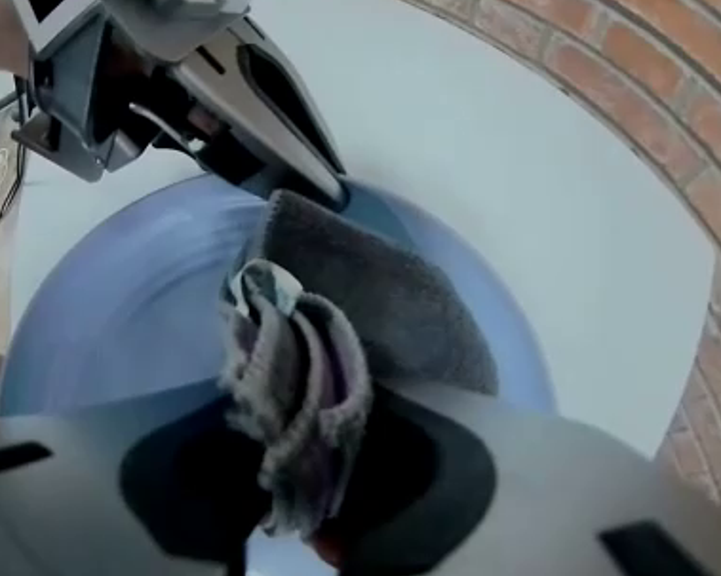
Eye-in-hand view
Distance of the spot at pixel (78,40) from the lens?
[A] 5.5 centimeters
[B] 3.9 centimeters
B
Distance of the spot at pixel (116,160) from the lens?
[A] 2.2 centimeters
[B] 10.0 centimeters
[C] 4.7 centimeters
B
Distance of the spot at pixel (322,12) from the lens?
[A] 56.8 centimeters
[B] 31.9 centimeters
B
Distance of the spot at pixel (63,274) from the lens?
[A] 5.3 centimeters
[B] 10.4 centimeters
B
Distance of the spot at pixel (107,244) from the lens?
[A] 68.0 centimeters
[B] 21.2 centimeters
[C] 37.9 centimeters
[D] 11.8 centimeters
D
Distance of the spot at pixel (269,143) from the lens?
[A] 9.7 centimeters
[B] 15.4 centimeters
A
